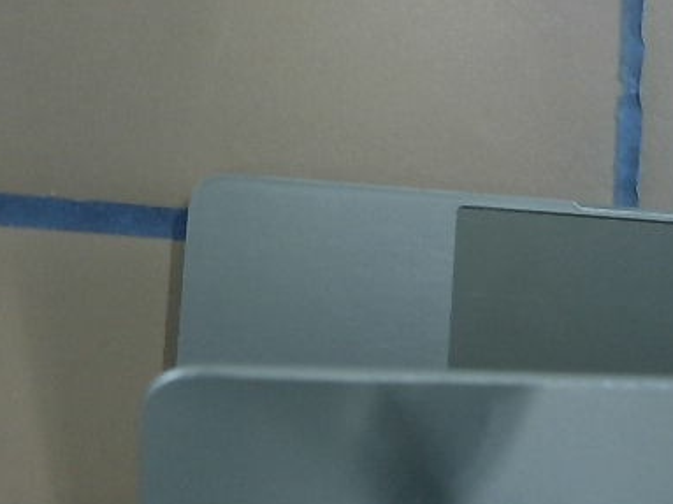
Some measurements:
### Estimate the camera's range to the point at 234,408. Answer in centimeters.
18.4 cm

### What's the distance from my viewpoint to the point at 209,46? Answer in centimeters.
26.1 cm

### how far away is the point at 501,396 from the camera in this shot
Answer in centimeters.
19.1 cm

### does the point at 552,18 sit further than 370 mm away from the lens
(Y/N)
N

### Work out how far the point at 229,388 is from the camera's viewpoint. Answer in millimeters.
184 mm

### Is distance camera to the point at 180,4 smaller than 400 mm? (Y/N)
Y

